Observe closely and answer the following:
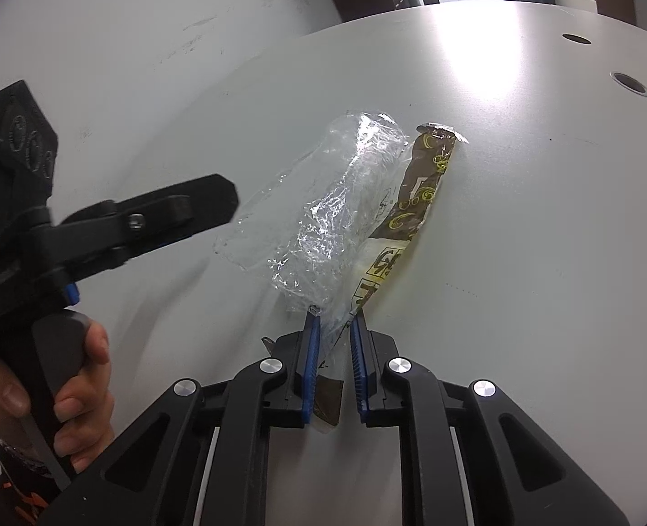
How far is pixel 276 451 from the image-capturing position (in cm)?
12.1

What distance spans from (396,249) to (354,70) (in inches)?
13.88

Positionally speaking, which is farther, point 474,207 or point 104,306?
point 104,306

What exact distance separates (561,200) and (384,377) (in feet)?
0.498

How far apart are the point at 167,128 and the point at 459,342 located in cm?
95.1

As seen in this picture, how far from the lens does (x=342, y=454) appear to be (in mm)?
108

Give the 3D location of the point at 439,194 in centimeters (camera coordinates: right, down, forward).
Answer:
(7.4, -4.3, 16.4)

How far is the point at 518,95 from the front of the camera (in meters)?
0.183

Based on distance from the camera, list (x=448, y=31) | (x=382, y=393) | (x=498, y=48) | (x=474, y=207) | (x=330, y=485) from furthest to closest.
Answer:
(x=448, y=31), (x=498, y=48), (x=474, y=207), (x=330, y=485), (x=382, y=393)

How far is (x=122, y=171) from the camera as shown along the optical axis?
24.43 inches

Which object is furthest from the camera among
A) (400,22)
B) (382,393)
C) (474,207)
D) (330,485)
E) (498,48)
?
(400,22)

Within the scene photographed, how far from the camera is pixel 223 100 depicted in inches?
23.10

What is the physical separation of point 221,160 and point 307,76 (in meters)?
0.235

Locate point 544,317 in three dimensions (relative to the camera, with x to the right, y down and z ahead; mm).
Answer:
(104, 28, 100)

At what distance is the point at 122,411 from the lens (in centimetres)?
17.6

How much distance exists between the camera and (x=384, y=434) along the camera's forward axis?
107 mm

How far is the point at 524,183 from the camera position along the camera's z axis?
0.139 metres

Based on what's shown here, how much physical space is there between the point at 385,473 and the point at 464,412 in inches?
2.31

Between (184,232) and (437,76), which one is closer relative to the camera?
(184,232)

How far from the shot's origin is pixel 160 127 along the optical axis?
0.698m

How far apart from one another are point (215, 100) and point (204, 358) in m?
0.706

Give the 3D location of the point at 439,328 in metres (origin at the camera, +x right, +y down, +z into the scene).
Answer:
(0.055, 0.032, 0.123)

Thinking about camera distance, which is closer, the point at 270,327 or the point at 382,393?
the point at 382,393
